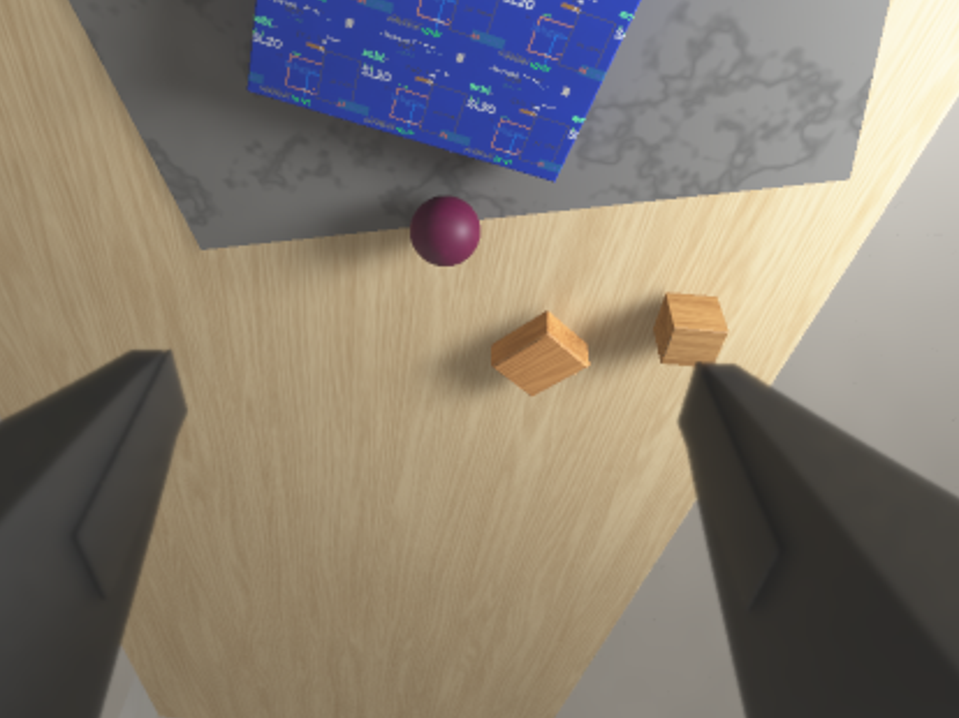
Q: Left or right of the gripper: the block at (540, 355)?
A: right
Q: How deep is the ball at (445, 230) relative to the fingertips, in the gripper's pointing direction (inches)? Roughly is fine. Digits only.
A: 10
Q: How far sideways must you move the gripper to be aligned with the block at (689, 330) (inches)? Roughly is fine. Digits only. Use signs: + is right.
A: +6
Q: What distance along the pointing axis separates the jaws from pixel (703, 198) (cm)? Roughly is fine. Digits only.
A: 27
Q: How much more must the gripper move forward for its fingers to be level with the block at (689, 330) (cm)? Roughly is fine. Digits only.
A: 25
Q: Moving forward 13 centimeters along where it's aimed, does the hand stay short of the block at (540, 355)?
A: yes
